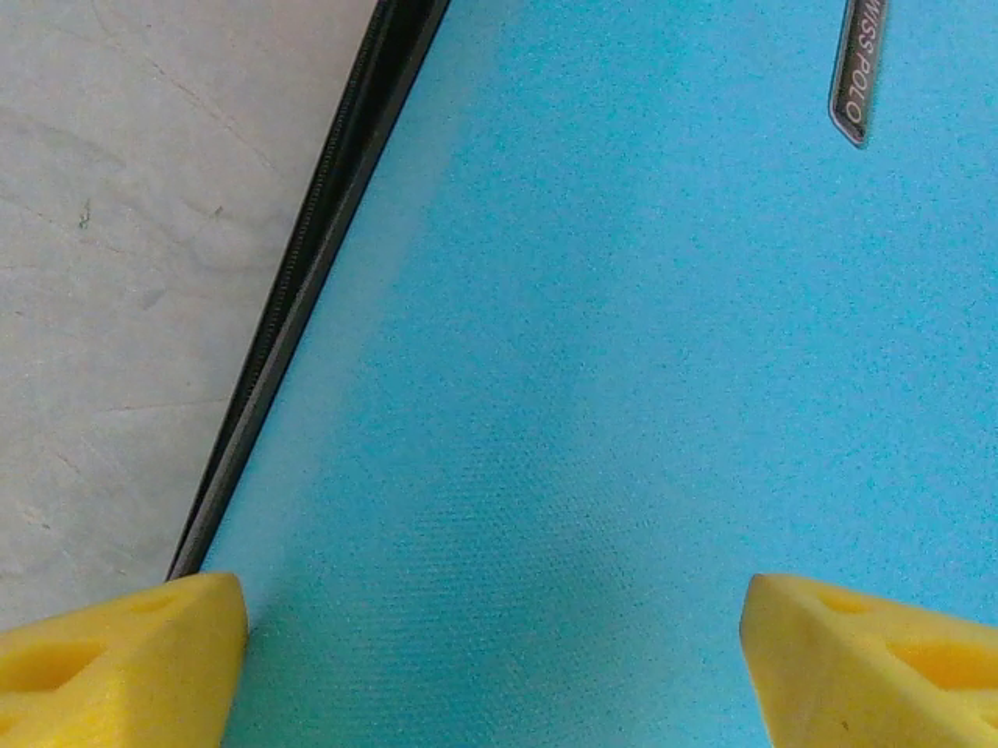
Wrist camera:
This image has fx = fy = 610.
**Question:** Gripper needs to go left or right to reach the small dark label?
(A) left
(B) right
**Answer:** (B) right

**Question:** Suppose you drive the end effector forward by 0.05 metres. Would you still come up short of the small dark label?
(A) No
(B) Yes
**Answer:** (B) Yes

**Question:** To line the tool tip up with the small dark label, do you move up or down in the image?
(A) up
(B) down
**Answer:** (A) up

